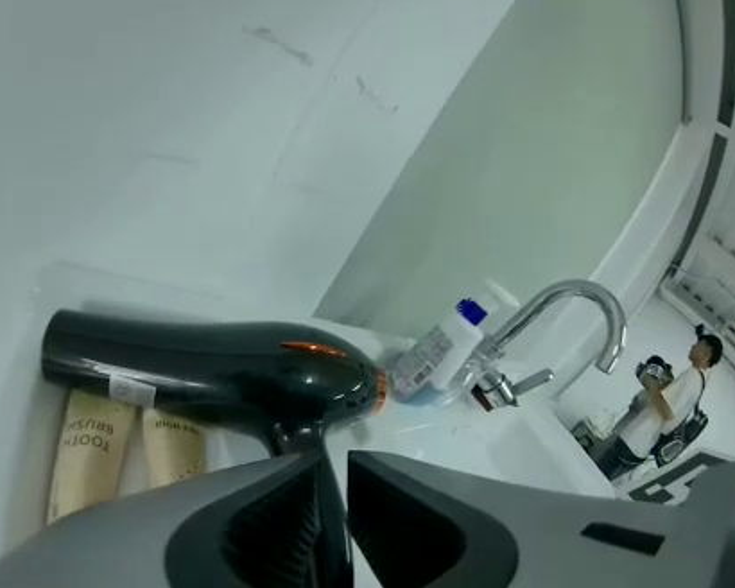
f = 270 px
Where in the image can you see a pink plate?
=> I don't see a pink plate.
Where in the image can you see the dryer?
=> 205,364
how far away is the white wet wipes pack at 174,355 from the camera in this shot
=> I can't see the white wet wipes pack here.
